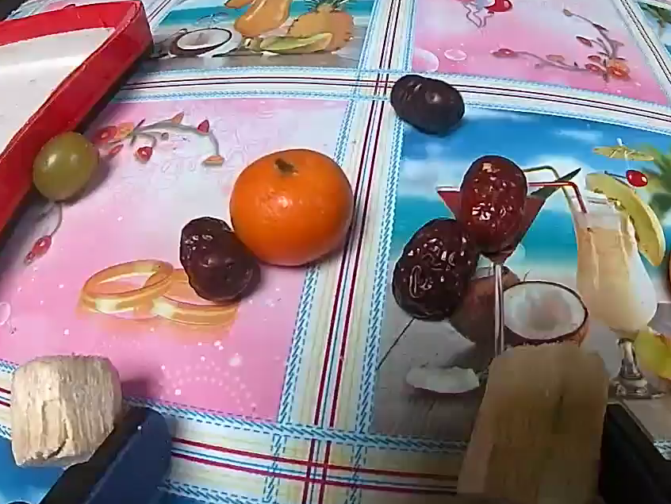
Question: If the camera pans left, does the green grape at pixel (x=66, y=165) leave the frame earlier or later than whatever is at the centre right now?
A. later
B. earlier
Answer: A.

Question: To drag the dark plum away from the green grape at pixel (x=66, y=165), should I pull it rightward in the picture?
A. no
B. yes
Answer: B.

